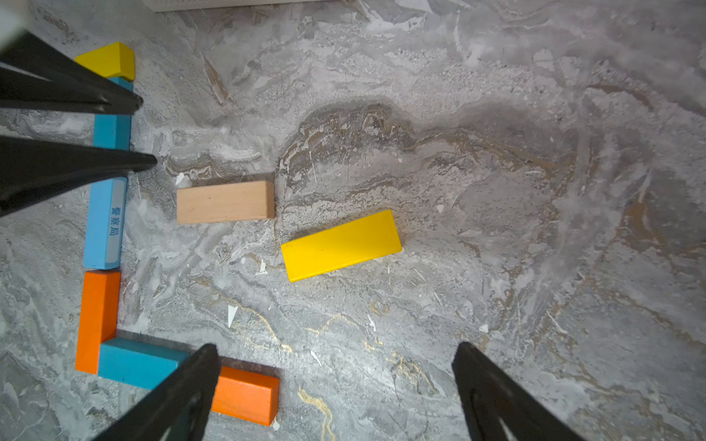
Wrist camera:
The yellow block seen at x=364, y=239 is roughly 0.030m across.
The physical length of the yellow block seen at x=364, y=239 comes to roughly 0.091m.
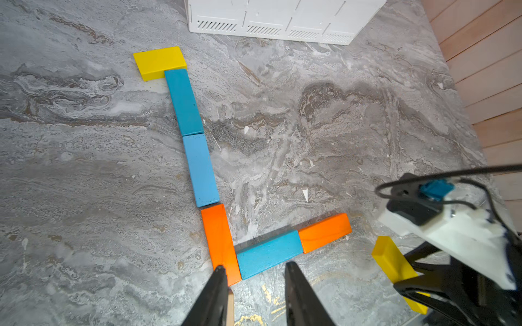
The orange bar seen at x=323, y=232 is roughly 0.031m across.
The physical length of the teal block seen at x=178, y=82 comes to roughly 0.089m.
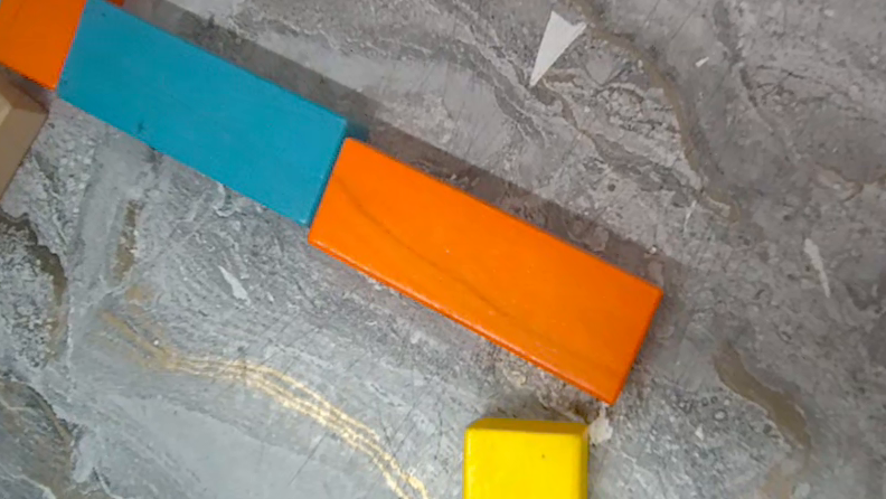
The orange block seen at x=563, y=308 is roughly 0.028m across.
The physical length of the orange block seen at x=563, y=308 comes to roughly 0.089m.
